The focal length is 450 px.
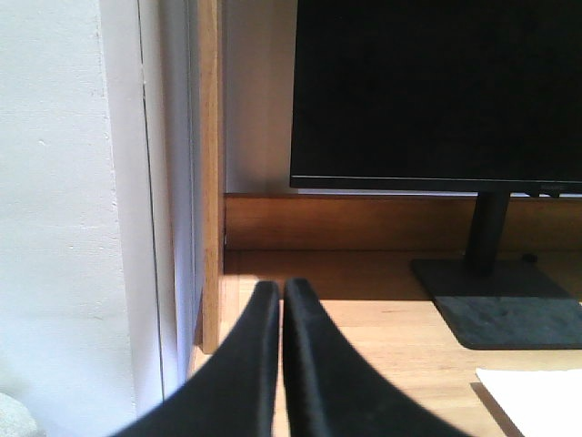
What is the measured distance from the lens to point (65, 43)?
0.325m

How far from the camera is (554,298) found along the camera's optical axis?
54.3 cm

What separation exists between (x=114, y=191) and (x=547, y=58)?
0.405 m

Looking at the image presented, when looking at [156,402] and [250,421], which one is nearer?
[250,421]

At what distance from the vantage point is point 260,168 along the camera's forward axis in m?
0.652

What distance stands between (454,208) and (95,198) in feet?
1.610

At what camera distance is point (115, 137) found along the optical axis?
35.9 cm

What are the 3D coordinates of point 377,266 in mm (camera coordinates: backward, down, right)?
(-620, 94, 137)

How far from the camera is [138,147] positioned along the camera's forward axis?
1.286ft

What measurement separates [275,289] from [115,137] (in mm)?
291

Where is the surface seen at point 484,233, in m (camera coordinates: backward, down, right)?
(-0.575, 0.045, 0.263)

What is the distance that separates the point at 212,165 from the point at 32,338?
9.03 inches

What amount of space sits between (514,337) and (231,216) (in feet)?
1.215

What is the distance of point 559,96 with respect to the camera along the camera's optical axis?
42.6 cm

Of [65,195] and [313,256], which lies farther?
[313,256]

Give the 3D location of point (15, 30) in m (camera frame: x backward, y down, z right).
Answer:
(-0.318, -0.118, -0.185)

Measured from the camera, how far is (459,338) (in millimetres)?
473

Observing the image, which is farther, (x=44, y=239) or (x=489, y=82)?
(x=489, y=82)

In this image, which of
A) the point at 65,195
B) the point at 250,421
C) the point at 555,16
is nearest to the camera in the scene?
the point at 250,421

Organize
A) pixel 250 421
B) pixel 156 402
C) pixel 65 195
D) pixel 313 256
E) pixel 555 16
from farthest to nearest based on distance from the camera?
pixel 313 256 → pixel 156 402 → pixel 555 16 → pixel 65 195 → pixel 250 421

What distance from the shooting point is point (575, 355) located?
45.7cm

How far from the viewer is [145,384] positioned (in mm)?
459

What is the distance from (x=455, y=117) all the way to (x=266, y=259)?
31.8cm
